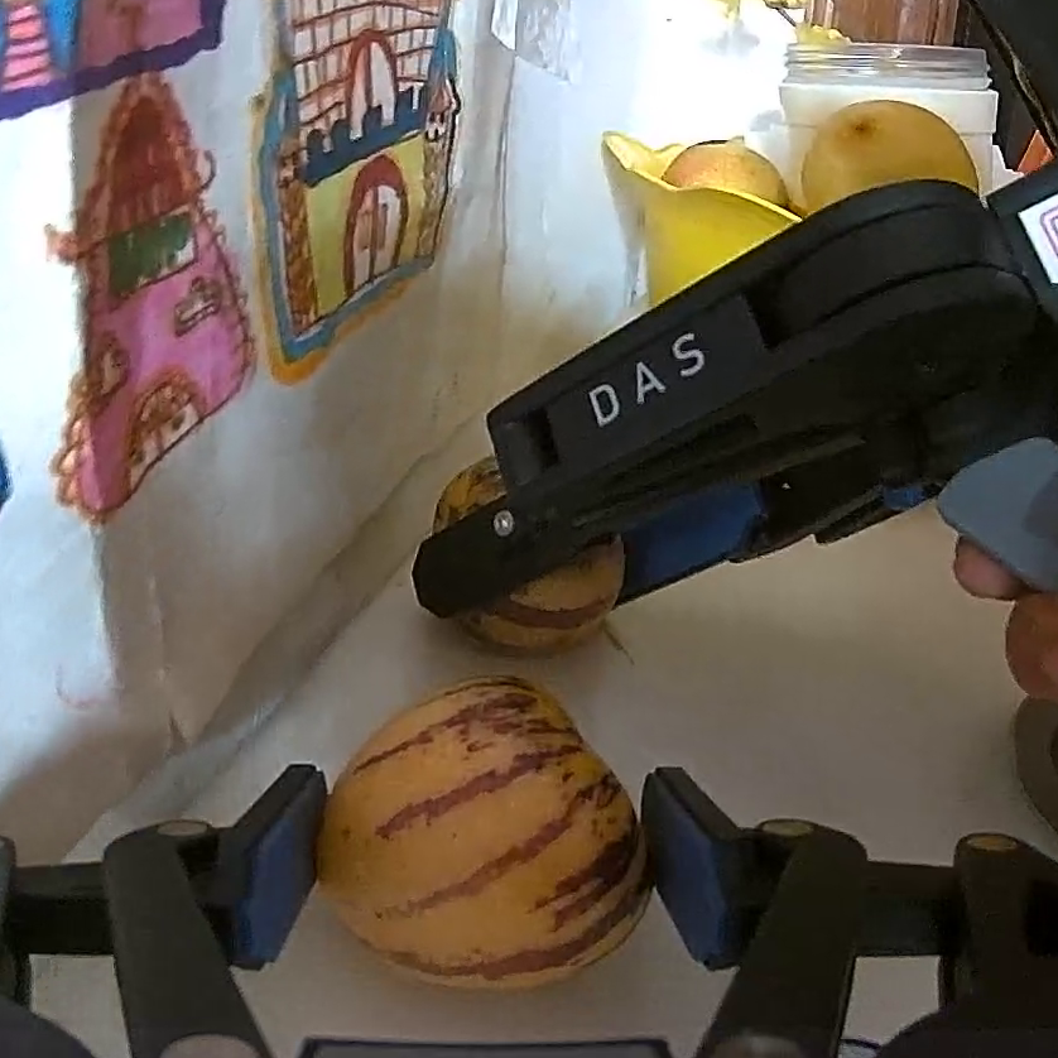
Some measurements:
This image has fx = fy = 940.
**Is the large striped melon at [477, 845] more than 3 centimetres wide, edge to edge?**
yes

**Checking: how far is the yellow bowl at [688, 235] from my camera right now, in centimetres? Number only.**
30.2

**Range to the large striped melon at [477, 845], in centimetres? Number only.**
12.2

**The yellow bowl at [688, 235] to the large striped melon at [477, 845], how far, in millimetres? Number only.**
245

